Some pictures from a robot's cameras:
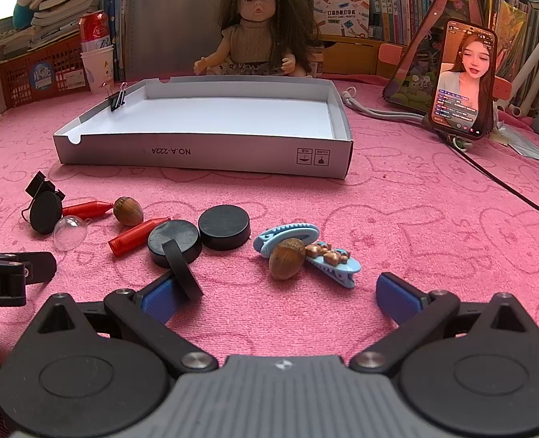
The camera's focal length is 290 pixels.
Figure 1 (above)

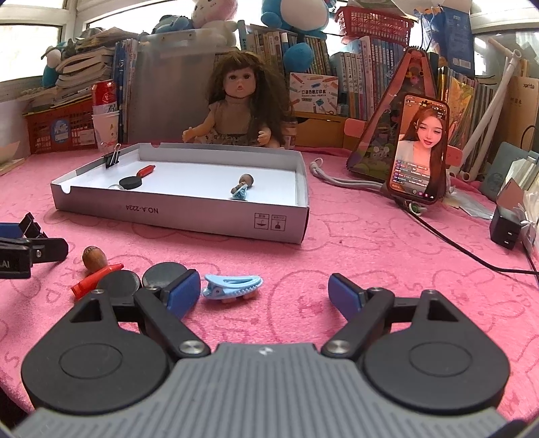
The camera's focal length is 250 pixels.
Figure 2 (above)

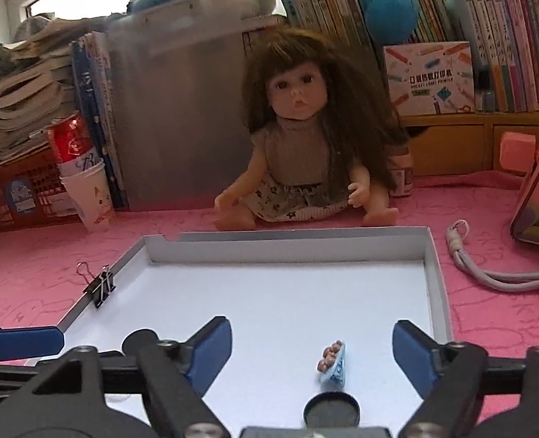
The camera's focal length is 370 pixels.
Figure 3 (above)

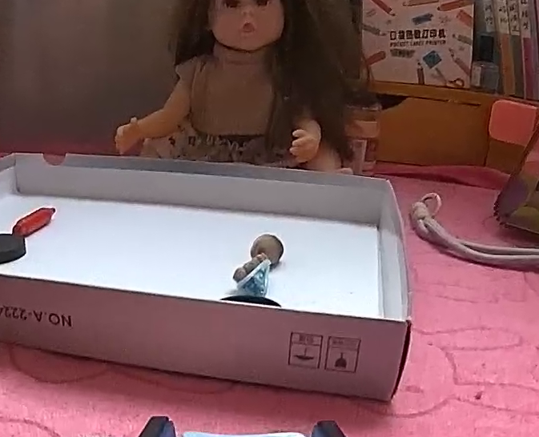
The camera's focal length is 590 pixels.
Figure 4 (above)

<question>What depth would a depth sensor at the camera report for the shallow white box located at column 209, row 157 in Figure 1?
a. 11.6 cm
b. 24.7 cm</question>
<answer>b. 24.7 cm</answer>
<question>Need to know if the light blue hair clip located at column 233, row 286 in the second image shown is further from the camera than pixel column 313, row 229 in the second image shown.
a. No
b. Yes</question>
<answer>a. No</answer>
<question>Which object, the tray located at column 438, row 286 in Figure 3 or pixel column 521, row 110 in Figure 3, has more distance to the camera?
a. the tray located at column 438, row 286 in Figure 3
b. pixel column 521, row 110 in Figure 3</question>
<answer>b. pixel column 521, row 110 in Figure 3</answer>
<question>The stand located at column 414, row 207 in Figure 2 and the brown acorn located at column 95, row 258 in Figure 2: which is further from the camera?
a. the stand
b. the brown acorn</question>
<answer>a. the stand</answer>
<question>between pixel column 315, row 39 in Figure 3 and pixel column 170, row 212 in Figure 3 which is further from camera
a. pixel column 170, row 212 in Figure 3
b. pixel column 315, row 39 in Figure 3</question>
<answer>a. pixel column 170, row 212 in Figure 3</answer>
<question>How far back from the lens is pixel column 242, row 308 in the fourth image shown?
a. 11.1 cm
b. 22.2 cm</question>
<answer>b. 22.2 cm</answer>
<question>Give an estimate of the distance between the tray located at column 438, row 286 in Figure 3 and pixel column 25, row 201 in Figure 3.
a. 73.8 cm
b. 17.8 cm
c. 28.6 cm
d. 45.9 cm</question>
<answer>a. 73.8 cm</answer>
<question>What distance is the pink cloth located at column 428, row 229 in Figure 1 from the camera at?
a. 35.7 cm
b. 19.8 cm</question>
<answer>b. 19.8 cm</answer>
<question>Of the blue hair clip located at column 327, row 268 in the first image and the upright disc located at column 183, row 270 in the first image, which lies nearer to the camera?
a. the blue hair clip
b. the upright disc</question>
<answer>b. the upright disc</answer>
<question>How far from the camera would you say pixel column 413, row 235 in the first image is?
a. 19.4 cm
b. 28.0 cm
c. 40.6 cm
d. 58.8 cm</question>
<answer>a. 19.4 cm</answer>
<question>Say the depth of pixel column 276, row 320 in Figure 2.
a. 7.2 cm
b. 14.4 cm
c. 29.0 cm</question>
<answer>b. 14.4 cm</answer>
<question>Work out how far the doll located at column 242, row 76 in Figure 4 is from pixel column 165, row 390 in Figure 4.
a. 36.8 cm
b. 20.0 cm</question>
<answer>a. 36.8 cm</answer>
